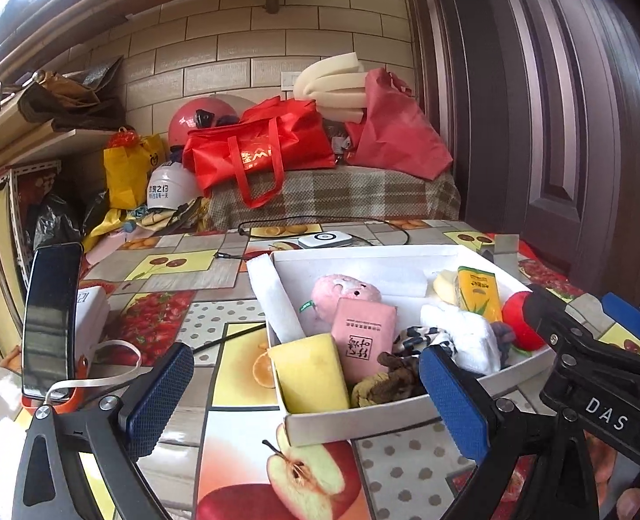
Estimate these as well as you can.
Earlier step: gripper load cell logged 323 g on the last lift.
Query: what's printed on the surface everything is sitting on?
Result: fruit pictures in a tiled pattern
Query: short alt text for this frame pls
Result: Gripper jaws around an open white box of small items
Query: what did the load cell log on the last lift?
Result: 323 g
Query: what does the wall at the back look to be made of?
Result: brick or brick-look tile
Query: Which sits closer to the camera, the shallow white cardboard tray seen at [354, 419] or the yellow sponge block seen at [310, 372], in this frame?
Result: The shallow white cardboard tray, I think.
